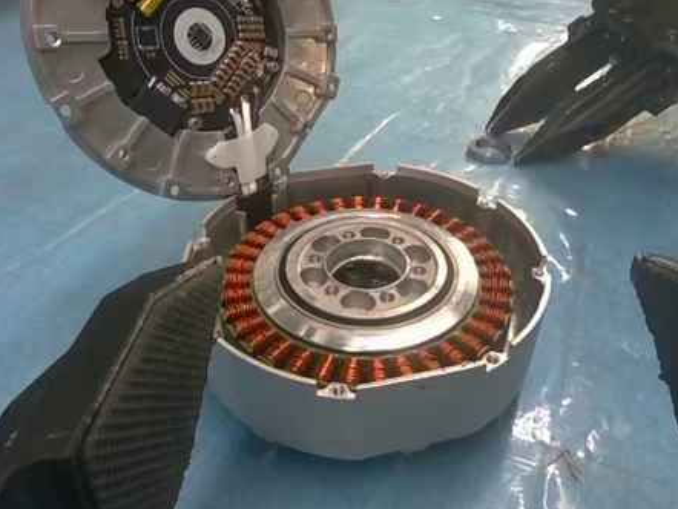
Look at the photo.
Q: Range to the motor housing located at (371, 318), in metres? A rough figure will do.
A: 0.15 metres
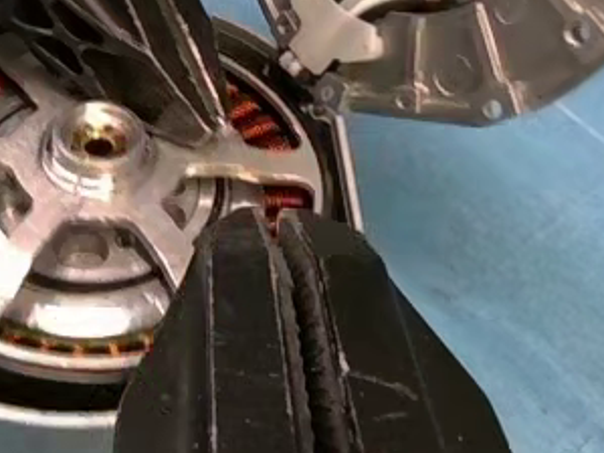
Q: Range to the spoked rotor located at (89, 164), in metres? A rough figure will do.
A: 0.13 metres
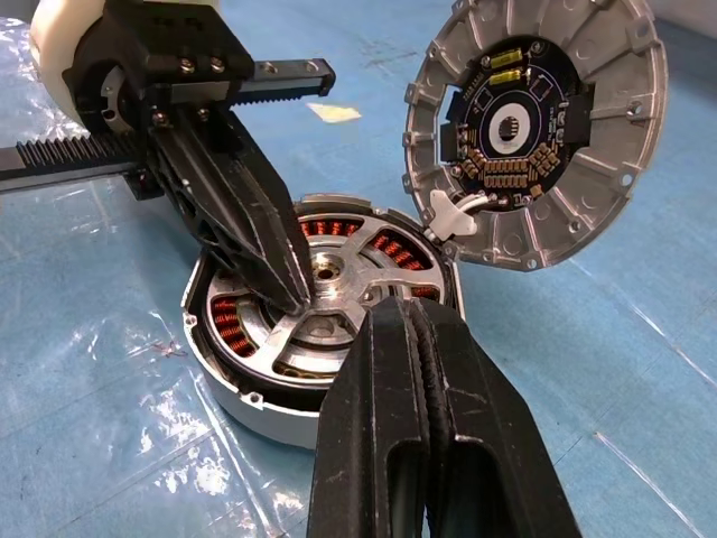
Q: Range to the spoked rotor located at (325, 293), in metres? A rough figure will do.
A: 0.14 metres
